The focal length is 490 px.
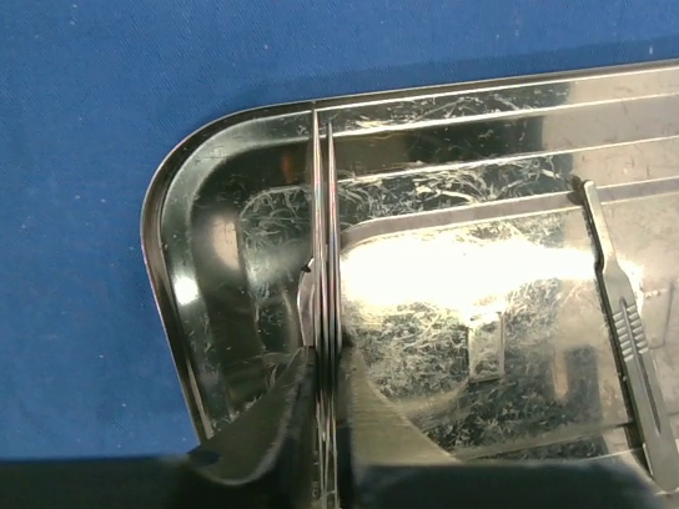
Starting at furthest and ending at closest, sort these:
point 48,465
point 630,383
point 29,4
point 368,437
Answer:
point 630,383 > point 29,4 > point 368,437 > point 48,465

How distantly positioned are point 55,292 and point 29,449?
5.3 centimetres

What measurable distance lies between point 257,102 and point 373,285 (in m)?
0.059

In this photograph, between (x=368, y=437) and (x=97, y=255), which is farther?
(x=97, y=255)

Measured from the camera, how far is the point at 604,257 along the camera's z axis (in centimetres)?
14.9

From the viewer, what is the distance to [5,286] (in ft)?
0.424

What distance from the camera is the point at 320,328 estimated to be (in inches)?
5.64

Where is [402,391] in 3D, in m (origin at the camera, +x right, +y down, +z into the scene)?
(0.021, 0.044, 0.156)

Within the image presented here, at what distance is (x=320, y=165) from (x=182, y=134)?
1.37 inches

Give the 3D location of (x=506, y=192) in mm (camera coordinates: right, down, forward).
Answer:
(48, -18, 139)

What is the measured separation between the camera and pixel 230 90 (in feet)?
0.397

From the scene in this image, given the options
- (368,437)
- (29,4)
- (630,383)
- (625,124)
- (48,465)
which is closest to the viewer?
(48,465)

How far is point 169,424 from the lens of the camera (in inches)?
5.86

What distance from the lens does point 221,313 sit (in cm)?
13.9

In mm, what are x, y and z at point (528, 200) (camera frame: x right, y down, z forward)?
(55, -16, 141)

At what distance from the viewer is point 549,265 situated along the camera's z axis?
0.148 m

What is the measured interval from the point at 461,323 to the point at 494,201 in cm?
3.9

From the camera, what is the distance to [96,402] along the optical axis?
143 mm

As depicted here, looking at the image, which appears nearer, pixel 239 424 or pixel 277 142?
pixel 239 424

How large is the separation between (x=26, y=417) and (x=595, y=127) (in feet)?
0.602

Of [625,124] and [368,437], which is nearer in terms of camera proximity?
[368,437]

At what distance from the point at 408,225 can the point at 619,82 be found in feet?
0.226

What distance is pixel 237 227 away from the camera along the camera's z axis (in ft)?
0.432
